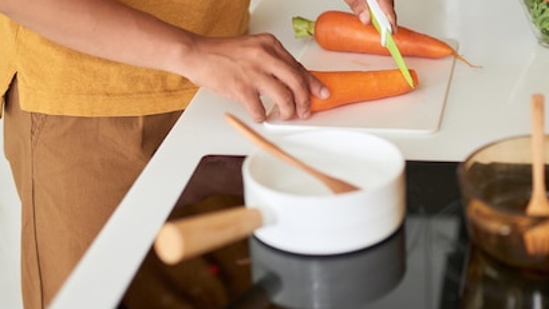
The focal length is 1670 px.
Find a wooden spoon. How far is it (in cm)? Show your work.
Location: (538, 189)
Edge pixels: (536, 94), (542, 253)
Size in the image = sqrt((542 - 536)^2 + (253 - 94)^2) = 159 px
True size ≈ 15.5 cm
Depth = focal length * true size / size in the image = 1670 * 15.5 / 159 = 162.8 cm
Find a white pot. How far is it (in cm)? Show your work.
Location: (304, 199)
Edge pixels: (154, 242), (403, 173)
Size in the image = sqrt((403 - 154)^2 + (242 - 173)^2) = 258 px
True size ≈ 25.5 cm
Depth = focal length * true size / size in the image = 1670 * 25.5 / 258 = 165.1 cm
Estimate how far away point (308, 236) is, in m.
1.642
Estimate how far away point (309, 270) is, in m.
1.635
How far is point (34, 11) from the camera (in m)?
1.848
